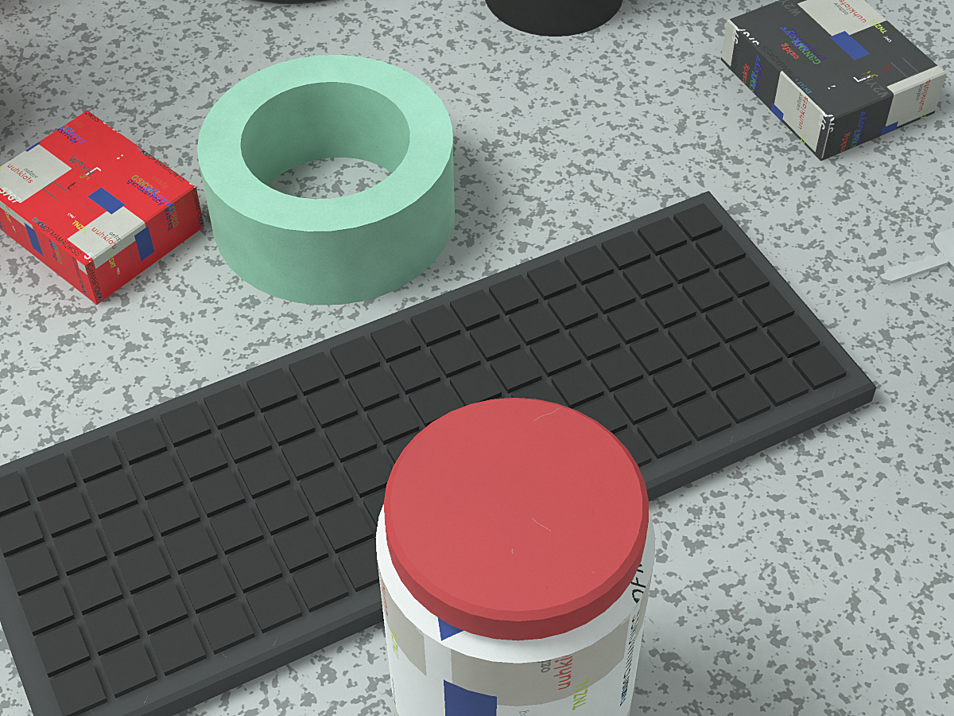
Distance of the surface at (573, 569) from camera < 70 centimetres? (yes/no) Yes
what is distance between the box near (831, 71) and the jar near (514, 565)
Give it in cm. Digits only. 40.4
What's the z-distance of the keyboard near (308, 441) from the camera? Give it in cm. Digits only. 61.5
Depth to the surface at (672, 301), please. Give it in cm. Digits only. 66.0
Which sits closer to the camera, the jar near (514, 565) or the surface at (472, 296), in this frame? jar near (514, 565)
